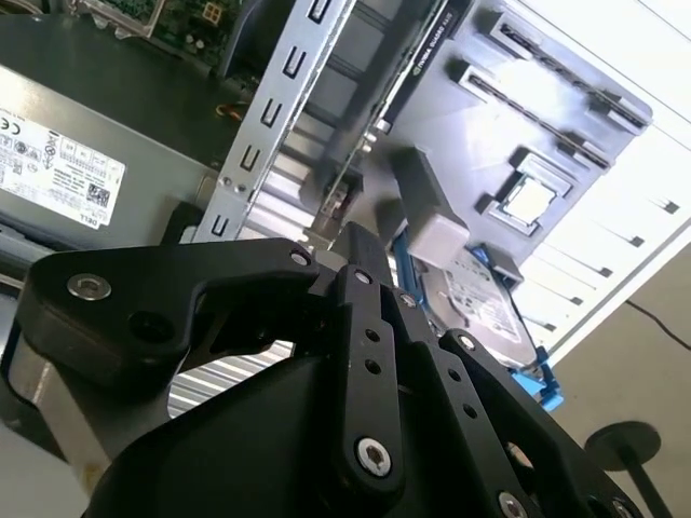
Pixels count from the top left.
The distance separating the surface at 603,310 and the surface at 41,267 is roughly 0.492 metres.
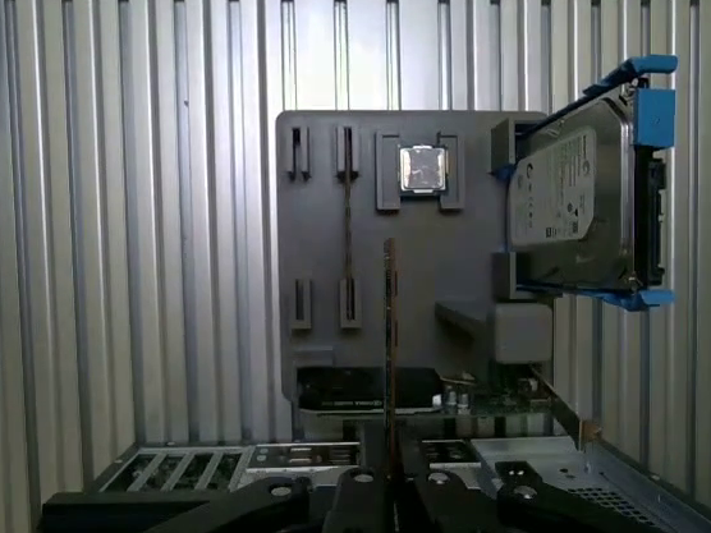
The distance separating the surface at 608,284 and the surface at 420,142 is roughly 0.174 metres.
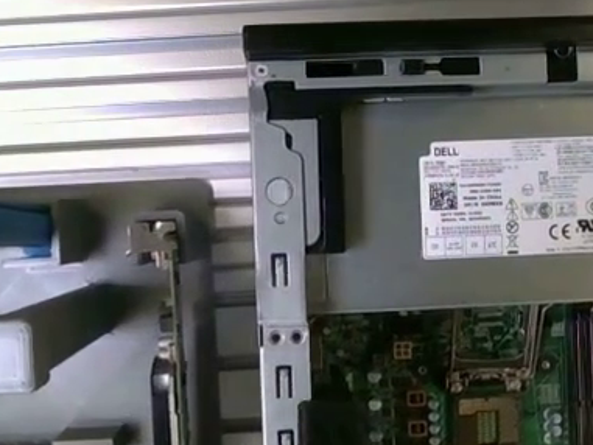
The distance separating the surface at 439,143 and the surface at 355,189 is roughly 0.035 metres.
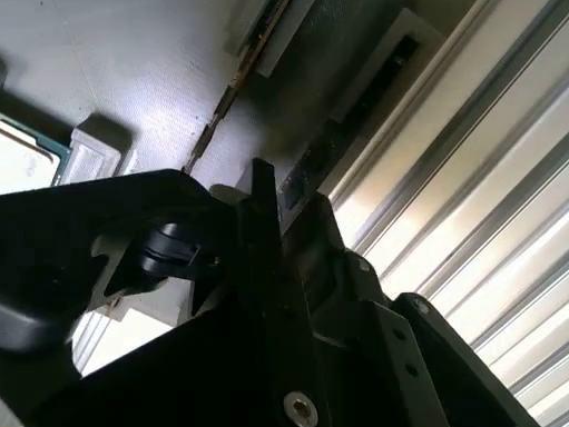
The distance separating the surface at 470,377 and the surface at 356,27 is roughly 0.105 metres.
